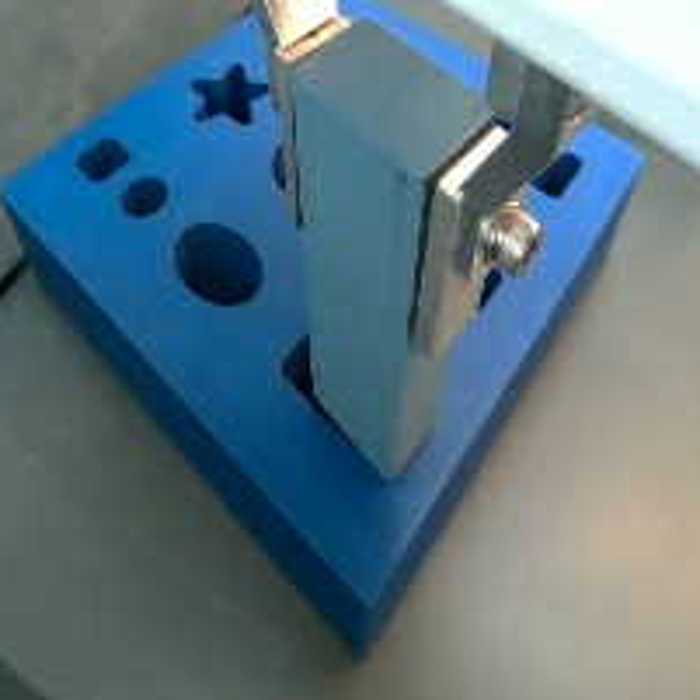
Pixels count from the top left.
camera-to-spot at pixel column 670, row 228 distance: 32.9 cm
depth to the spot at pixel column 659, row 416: 26.3 cm
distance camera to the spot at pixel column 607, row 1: 6.6 cm
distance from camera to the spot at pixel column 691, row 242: 32.4 cm
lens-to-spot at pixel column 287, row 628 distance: 21.1 cm
